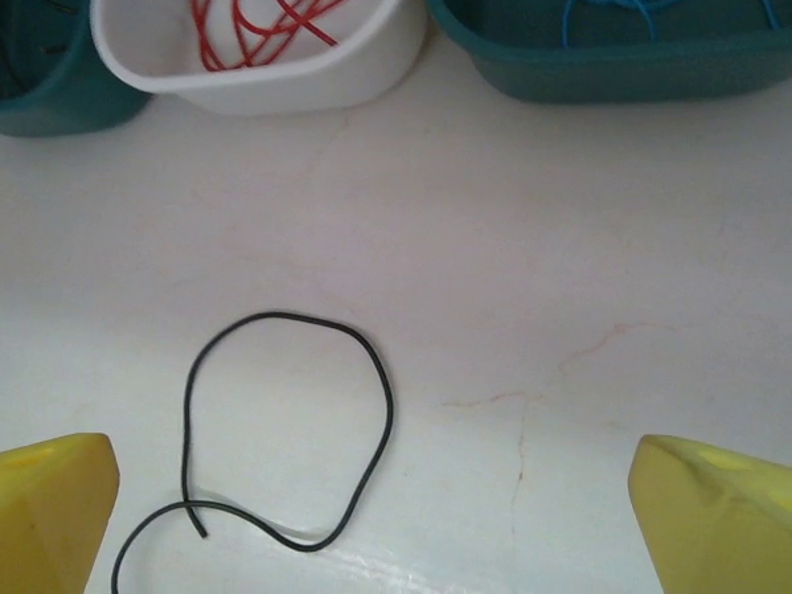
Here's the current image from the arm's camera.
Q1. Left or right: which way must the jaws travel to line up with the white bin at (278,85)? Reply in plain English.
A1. From the hand's current position, the white bin is to the left.

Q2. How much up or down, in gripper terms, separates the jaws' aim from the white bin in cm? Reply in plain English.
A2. Looking through the wrist camera, the vertical separation between the gripper's forward line and the white bin is 4 centimeters up.

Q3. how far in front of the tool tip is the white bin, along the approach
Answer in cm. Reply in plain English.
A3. To be level with the white bin, the gripper must still advance 17 centimeters.

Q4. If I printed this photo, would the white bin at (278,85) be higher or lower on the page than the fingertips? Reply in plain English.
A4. The white bin at (278,85) is higher in the photo.

